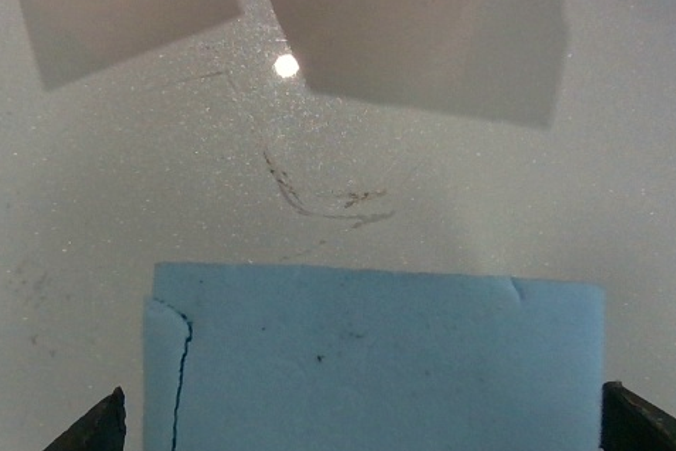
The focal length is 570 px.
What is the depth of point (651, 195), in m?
0.131
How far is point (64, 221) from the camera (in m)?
0.157
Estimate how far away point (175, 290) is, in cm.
8.1
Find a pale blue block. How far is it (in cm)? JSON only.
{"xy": [374, 411], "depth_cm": 7.3}
